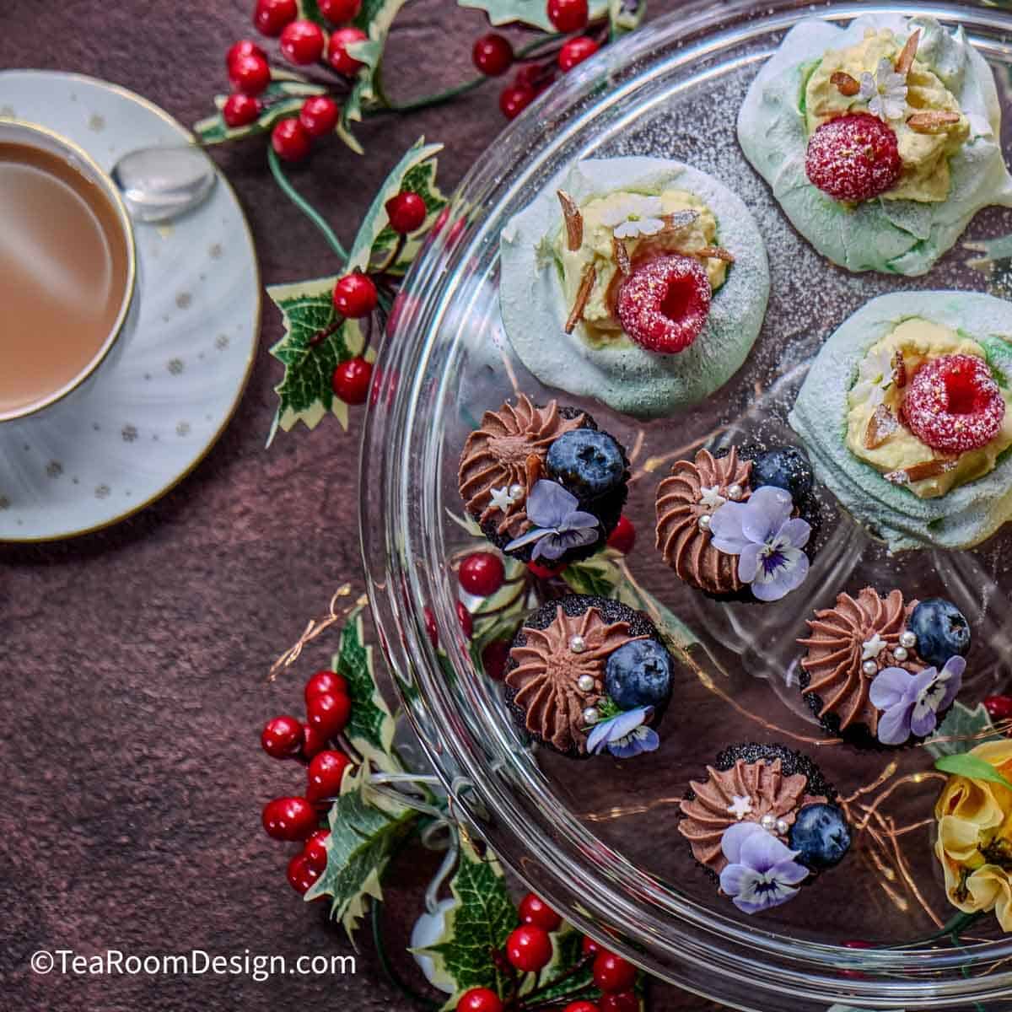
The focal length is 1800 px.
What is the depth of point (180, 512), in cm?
44.1
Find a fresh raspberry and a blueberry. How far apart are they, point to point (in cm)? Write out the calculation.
Fresh raspberry: at (955, 404), depth ≈ 39.0 cm
Blueberry: at (586, 462), depth ≈ 39.5 cm
Gap in the image plane ≈ 8.0 cm
Depth gap = 39.5 - 39.0 = 0.5 cm
Distance = √(gap in the image plane² + depth gap²) = √(8.0² + 0.5²) = 8.0 cm
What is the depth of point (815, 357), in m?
0.418
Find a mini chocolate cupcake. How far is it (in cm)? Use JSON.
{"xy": [542, 481], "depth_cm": 39.6}
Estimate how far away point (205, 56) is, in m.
0.445
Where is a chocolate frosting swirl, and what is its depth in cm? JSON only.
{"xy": [563, 674], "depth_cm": 39.9}
